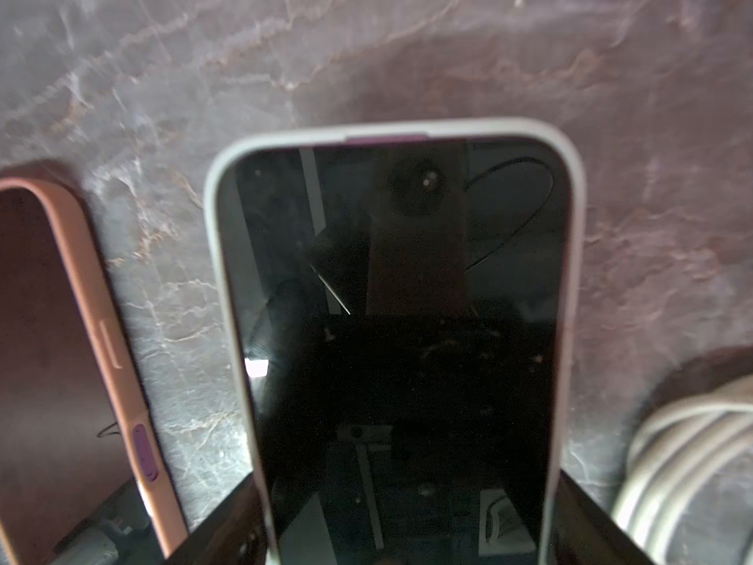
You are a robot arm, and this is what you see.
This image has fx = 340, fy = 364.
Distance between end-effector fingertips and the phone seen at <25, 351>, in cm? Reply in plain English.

About 15.0 cm straight-line.

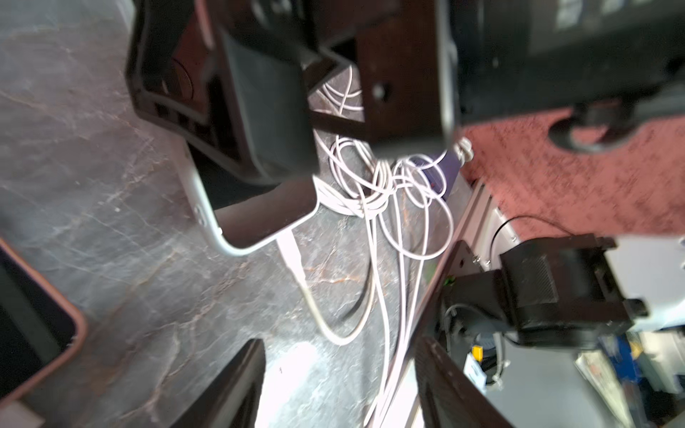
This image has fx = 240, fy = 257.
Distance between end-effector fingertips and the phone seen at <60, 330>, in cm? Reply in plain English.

About 13.8 cm straight-line.

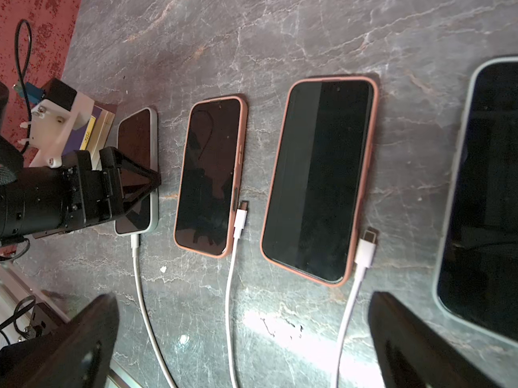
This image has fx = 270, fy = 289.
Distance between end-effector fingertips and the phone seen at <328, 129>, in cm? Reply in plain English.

About 16.2 cm straight-line.

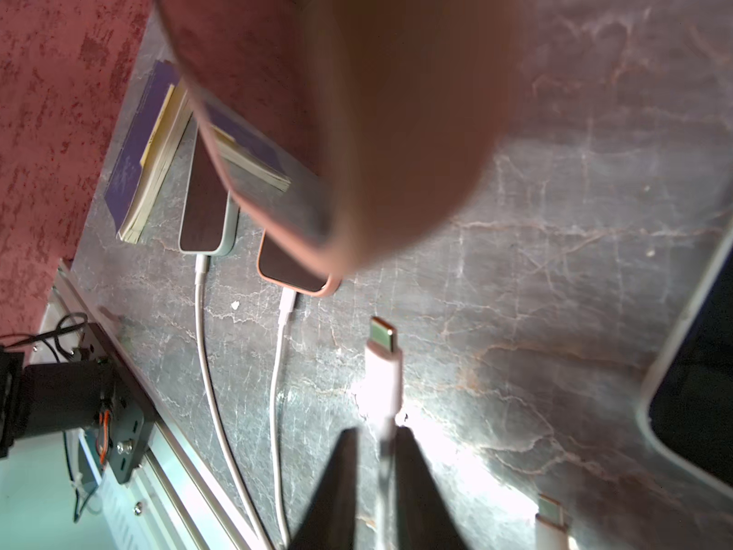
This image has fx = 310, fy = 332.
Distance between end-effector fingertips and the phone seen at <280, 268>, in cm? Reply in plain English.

About 14.8 cm straight-line.

